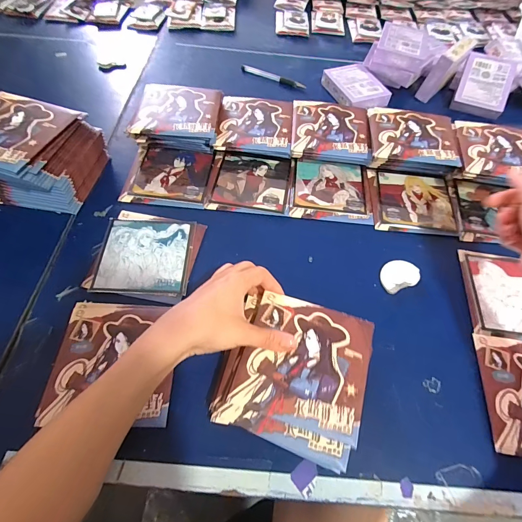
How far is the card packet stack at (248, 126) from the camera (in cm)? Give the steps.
Edge pixels: (218, 121), (291, 129)
Real size ~ 11.5 cm
Size in pixels = sqrt((291 - 218)**2 + (129 - 121)**2) = 73 px
Focal length ~ 330 px
Depth = focal length * real size / size in pixels = 330 * 11.5 / 73 = 52.0 cm
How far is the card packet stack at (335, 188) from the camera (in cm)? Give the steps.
Edge pixels: (291, 196), (371, 204)
Real size ~ 11.7 cm
Size in pixels = sqrt((371 - 291)**2 + (204 - 196)**2) = 80 px
Depth = focal length * real size / size in pixels = 330 * 11.7 / 80 = 48.3 cm
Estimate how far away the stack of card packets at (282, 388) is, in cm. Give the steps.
Edge pixels: (321, 305), (275, 445)
Real size ~ 14.2 cm
Size in pixels = sqrt((321 - 275)**2 + (445 - 305)**2) = 147 px
Depth = focal length * real size / size in pixels = 330 * 14.2 / 147 = 31.9 cm
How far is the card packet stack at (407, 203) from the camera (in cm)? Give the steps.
Edge pixels: (370, 200), (452, 206)
Real size ~ 11.9 cm
Size in pixels = sqrt((452 - 370)**2 + (206 - 200)**2) = 82 px
Depth = focal length * real size / size in pixels = 330 * 11.9 / 82 = 47.9 cm
